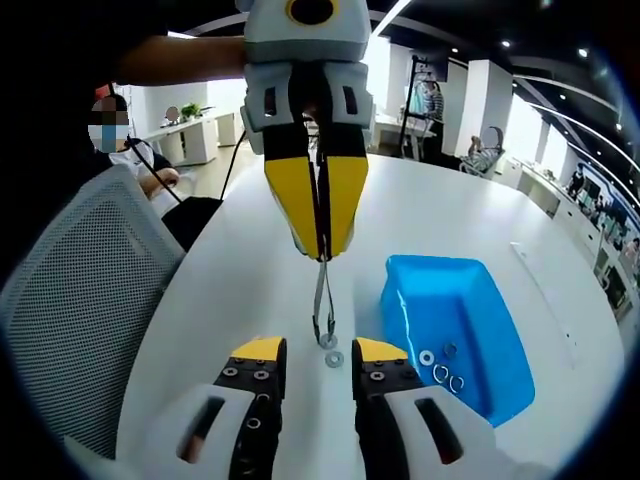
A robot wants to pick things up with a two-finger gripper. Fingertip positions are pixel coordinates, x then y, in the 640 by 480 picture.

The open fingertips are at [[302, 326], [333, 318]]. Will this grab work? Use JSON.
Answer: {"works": true}

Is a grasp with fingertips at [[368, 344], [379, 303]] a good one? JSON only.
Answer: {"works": false, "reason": "misses"}

